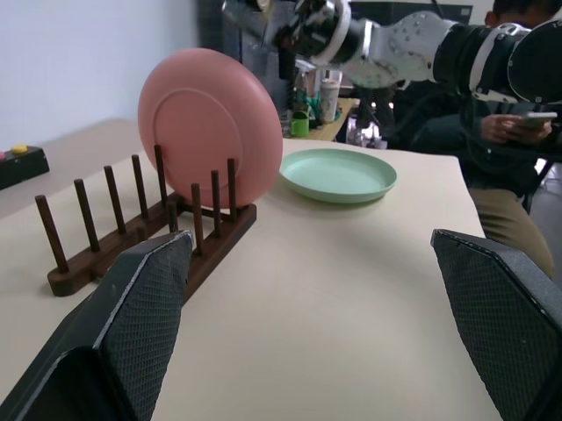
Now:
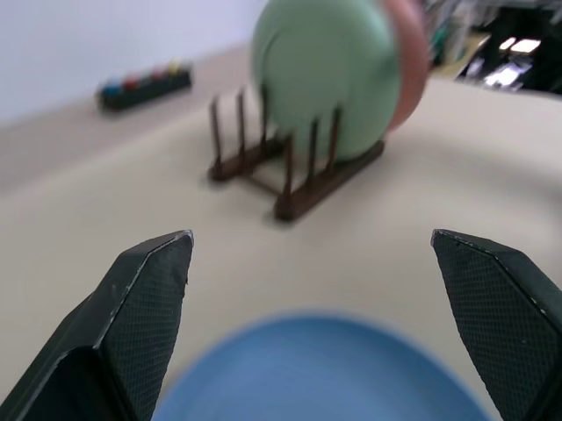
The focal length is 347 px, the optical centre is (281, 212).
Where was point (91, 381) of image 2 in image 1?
on the gripper
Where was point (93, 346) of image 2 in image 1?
on the gripper
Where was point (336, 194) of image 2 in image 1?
[212, 282]
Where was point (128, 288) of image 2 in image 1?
on the gripper
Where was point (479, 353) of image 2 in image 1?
on the gripper
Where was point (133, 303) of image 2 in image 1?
on the gripper
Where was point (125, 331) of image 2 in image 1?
on the gripper
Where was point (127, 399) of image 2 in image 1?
on the gripper
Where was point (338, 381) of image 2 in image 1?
out of view
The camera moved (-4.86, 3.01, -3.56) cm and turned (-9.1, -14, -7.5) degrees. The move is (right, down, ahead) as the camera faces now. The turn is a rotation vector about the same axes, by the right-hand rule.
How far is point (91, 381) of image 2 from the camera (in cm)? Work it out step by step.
Same point in image 1: it moves with the camera, so can't triangulate
Depth ≈ 5.7 cm
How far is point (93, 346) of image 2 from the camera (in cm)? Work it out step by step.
Same point in image 1: it moves with the camera, so can't triangulate
Depth ≈ 5.5 cm
